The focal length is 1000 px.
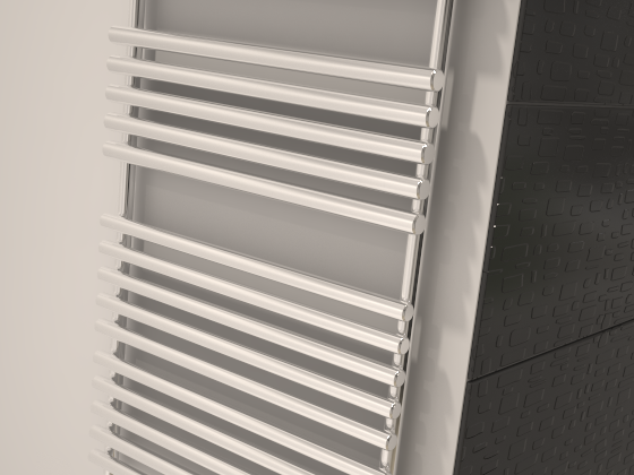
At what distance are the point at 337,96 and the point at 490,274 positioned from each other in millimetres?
234

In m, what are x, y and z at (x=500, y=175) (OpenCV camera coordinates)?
(0.18, -0.06, 0.96)

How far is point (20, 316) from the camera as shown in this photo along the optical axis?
1495 mm

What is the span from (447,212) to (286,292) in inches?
9.4

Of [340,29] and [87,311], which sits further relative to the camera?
[87,311]

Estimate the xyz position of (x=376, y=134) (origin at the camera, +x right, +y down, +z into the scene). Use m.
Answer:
(0.06, -0.10, 0.99)

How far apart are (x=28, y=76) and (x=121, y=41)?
10.5 inches

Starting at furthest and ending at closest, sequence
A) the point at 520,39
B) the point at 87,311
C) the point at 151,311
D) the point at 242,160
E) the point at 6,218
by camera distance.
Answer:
the point at 6,218
the point at 87,311
the point at 151,311
the point at 242,160
the point at 520,39

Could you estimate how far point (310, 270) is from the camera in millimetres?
1122

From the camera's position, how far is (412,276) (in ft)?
3.27

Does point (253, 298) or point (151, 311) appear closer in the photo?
point (253, 298)

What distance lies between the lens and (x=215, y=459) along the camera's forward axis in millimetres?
1185

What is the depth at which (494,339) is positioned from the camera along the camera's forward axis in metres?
1.02

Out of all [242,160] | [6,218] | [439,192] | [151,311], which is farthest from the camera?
[6,218]

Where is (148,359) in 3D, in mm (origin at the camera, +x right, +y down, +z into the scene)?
(-219, 159, 1318)

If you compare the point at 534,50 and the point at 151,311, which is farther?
the point at 151,311

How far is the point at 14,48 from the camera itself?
4.73ft

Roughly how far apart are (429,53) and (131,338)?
53 cm

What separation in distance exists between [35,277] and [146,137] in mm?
370

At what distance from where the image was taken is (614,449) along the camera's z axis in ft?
4.47

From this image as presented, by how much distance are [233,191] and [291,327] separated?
18cm

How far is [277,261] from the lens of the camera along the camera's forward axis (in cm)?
115

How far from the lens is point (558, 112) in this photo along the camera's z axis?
102 centimetres
